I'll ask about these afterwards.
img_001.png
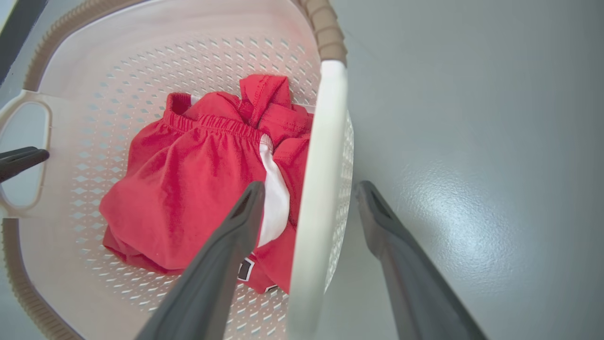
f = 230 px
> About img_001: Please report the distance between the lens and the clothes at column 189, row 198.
Approx. 18 centimeters.
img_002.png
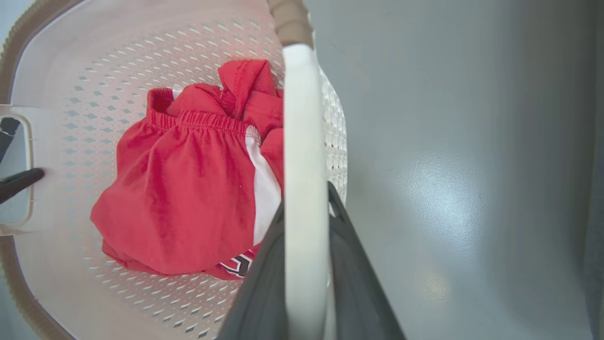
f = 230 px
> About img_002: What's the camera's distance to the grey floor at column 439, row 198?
Approx. 18 centimeters.
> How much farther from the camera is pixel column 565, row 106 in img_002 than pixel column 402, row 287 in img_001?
9 centimeters.
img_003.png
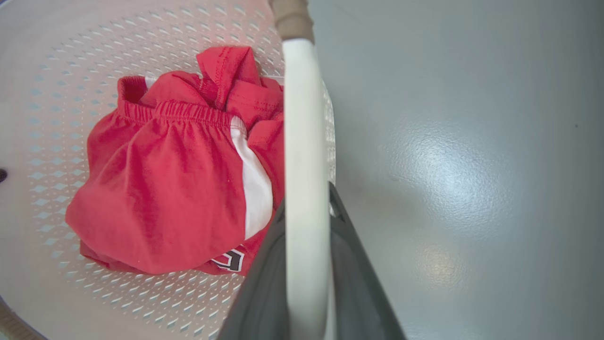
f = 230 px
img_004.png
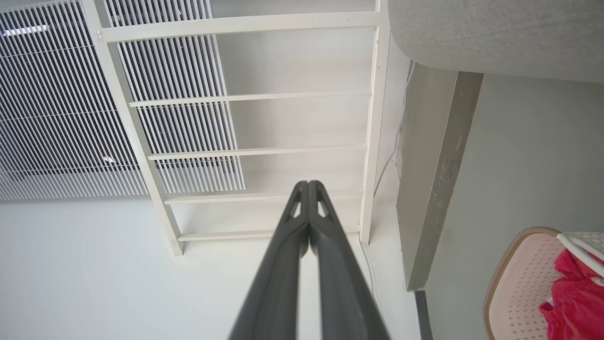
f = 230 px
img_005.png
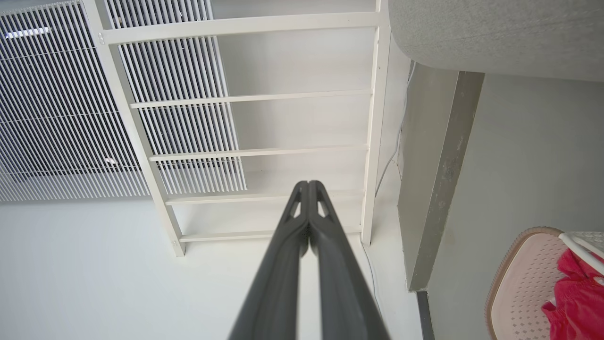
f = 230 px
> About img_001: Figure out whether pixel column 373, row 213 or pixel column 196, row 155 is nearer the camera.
Pixel column 373, row 213.
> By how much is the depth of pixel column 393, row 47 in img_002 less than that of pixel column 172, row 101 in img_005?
62 centimeters.
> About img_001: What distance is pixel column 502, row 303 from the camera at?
Approx. 17 centimeters.
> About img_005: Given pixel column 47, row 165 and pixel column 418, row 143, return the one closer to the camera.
Pixel column 418, row 143.
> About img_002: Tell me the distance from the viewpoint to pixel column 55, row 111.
Approx. 20 centimeters.
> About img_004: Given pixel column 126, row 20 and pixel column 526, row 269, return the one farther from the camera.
Pixel column 126, row 20.
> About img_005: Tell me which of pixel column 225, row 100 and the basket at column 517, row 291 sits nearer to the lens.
The basket at column 517, row 291.
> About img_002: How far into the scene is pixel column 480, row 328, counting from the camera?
Approx. 17 centimeters.
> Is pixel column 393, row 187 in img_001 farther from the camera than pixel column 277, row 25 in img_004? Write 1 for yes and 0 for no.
0
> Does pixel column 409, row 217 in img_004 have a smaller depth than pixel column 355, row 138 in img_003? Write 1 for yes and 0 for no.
0
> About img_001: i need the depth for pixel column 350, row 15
Approx. 24 centimeters.
